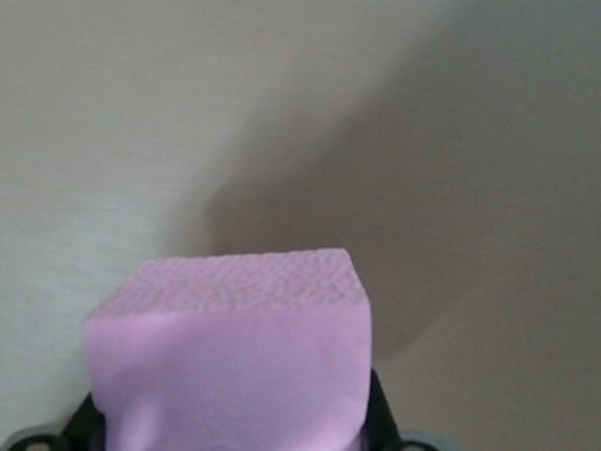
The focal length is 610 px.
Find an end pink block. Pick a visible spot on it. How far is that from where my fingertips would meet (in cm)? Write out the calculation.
Where the fingertips would meet: at (241, 415), depth ~ 16.4 cm
End pink block: at (231, 363), depth ~ 12.5 cm
Ahead = object depth - fingertip depth = 12.5 - 16.4 = -3.9 cm
Right of the fingertips ~ 0.0 cm
Down from the fingertips ~ -2.6 cm
Straight-line distance = sqrt(ahead**2 + right**2 + down**2) = sqrt((-3.9)**2 + 0.0**2 + (-2.6)**2) = 4.7 cm
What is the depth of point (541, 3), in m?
0.20
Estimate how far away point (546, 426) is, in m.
0.22
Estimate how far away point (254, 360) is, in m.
0.12
